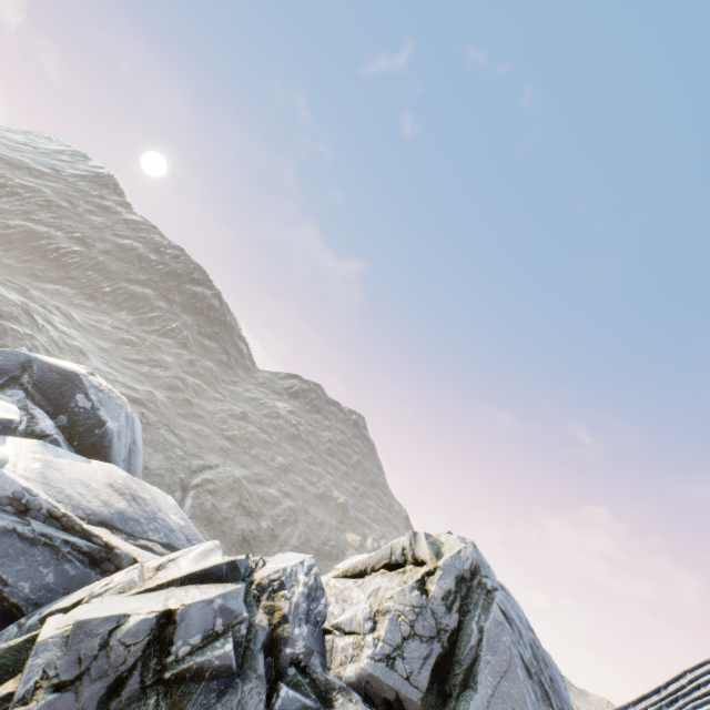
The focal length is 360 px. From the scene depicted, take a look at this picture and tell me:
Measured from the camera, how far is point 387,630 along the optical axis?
6.07m

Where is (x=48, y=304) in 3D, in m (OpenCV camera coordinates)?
(-40.61, -6.68, 47.00)

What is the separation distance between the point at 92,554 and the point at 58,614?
188 cm

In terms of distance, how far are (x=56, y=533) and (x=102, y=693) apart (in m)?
4.47

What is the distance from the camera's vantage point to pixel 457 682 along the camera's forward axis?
5688mm

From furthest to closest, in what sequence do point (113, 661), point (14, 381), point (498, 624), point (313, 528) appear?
point (313, 528), point (14, 381), point (498, 624), point (113, 661)

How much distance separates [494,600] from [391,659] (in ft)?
7.26

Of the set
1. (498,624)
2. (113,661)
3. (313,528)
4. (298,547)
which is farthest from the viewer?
(313,528)

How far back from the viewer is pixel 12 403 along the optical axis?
13891 millimetres

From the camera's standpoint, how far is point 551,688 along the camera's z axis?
263 inches

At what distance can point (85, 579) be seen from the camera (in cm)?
796

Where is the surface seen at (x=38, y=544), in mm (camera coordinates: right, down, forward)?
(-6716, 4011, 7527)

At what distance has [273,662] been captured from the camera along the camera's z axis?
594cm

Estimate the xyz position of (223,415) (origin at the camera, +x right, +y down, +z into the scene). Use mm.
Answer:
(-22658, 10421, 61188)

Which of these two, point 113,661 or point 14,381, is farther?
point 14,381

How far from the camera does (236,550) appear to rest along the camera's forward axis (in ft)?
103

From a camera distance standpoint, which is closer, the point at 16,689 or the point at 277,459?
the point at 16,689

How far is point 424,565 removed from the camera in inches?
298

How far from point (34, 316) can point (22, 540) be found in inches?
1484

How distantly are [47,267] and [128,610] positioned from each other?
79727 mm

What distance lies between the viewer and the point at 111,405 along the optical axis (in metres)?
18.1

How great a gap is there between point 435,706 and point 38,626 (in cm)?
697

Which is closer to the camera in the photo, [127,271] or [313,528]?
[313,528]
